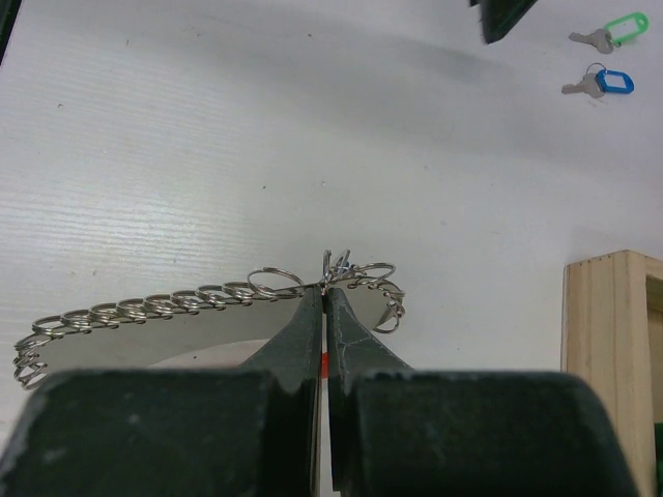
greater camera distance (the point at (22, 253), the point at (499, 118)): The point at (499, 118).
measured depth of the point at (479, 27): 345 mm.
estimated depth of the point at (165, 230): 227 mm.
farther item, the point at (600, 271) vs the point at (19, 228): The point at (600, 271).
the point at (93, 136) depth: 228 mm.
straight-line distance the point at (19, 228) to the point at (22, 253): 13 mm.
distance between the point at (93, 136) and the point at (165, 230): 68 mm.
